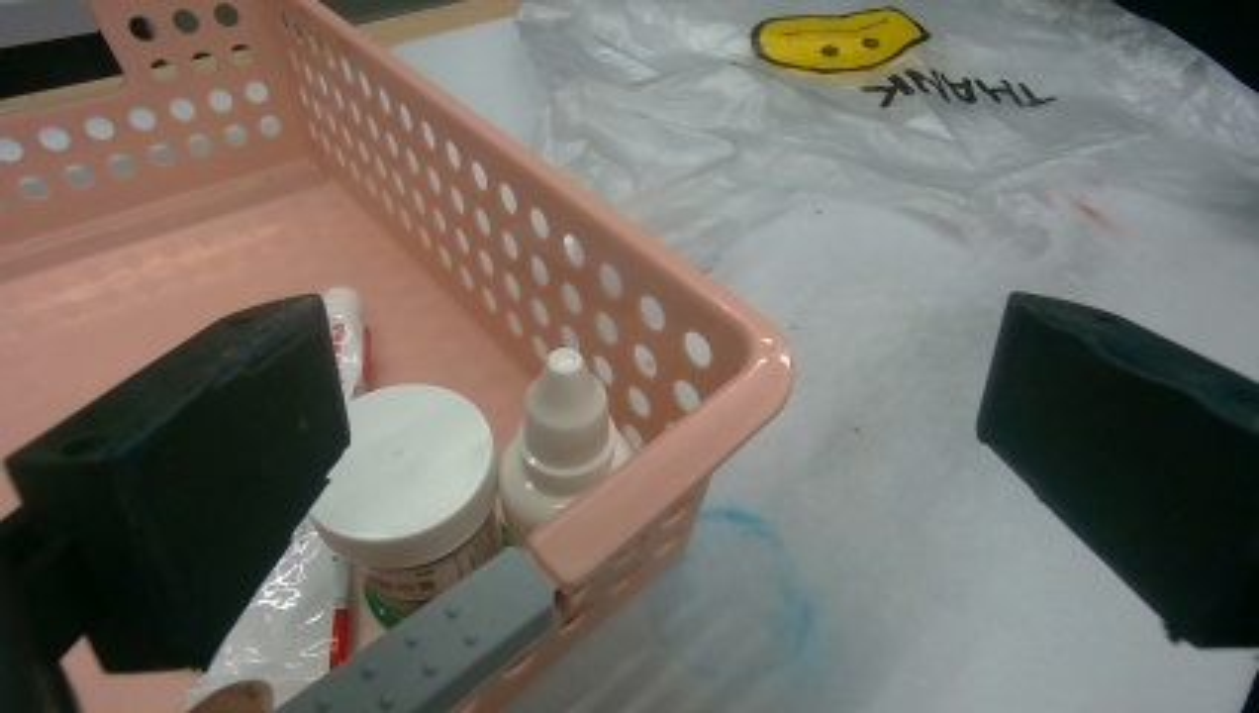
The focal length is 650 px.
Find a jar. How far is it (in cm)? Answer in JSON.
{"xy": [405, 518], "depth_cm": 12.5}
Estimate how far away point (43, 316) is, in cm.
23.0
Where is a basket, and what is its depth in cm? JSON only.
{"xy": [277, 170], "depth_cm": 29.8}
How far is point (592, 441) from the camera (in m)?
0.124
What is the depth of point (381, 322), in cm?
23.7
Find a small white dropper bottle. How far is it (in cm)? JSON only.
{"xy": [565, 450], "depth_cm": 12.3}
